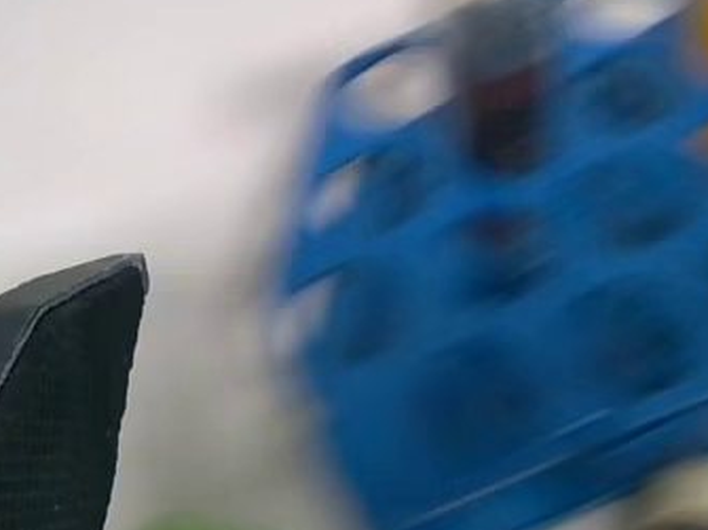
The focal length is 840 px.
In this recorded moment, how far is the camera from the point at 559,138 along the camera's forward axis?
0.685ft

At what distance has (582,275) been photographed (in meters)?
0.19

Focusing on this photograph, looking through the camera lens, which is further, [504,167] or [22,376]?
[504,167]

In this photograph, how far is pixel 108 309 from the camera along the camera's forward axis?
0.09m

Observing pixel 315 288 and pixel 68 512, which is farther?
pixel 315 288

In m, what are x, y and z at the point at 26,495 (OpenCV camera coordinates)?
(-0.027, 0.019, 0.070)

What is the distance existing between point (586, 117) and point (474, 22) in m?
0.06

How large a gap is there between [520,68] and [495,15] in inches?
0.75

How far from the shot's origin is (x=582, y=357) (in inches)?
7.14

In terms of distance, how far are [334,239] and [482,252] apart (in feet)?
0.12

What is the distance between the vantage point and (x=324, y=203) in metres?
0.22

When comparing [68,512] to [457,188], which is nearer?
[68,512]

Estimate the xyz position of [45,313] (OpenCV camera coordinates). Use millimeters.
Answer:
(-28, 4, 76)

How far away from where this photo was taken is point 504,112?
0.19 metres

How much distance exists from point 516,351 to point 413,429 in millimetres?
28

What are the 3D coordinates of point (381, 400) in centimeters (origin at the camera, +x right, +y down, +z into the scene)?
(0.6, 2.9, 18.4)

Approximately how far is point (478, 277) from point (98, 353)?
124 millimetres

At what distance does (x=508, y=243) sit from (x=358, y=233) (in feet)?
0.12

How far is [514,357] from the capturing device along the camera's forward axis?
7.22 inches

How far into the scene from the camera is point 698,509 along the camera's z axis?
0.17 m

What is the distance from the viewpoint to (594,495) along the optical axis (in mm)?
190
